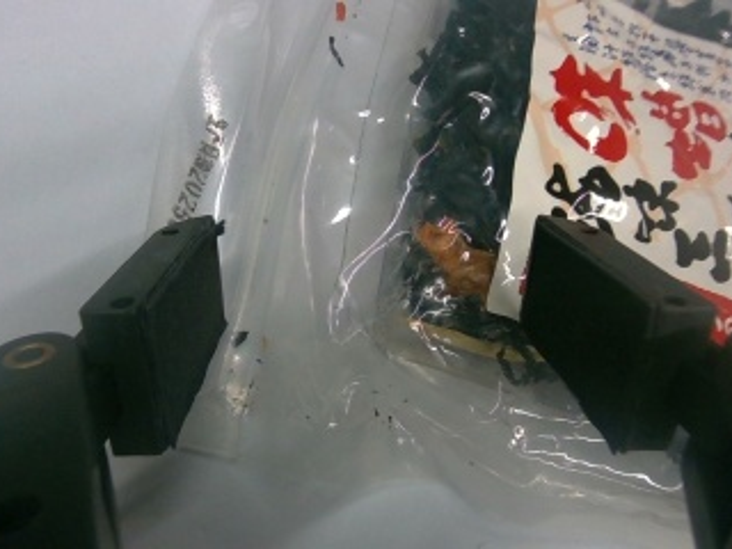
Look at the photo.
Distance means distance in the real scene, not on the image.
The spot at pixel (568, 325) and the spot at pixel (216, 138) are 0.080 meters apart.
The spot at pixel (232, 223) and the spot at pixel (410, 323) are 0.041 meters apart.
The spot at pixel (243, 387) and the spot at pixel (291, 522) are 0.028 meters apart.
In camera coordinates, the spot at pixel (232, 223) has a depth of 0.100 meters.
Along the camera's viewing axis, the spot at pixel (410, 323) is 0.098 meters out.
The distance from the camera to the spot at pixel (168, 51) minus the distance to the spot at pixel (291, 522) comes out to 0.022 meters.
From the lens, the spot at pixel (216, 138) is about 0.107 meters away.
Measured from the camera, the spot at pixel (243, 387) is 0.098 meters away.
